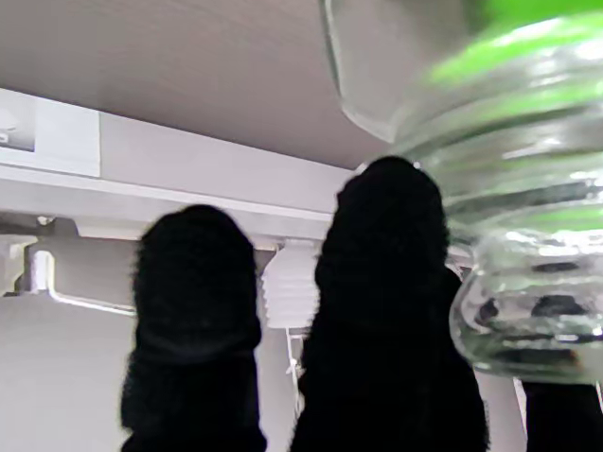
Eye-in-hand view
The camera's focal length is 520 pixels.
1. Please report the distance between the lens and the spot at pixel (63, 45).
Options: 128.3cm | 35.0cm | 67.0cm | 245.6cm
35.0cm
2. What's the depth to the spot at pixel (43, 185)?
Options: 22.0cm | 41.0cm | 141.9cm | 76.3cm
41.0cm
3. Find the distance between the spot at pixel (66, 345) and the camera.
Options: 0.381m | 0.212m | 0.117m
0.381m
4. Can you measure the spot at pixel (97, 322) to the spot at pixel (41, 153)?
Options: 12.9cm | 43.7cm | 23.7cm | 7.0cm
12.9cm
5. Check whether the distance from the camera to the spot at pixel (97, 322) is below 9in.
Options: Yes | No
No
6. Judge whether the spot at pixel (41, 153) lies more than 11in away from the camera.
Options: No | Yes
Yes
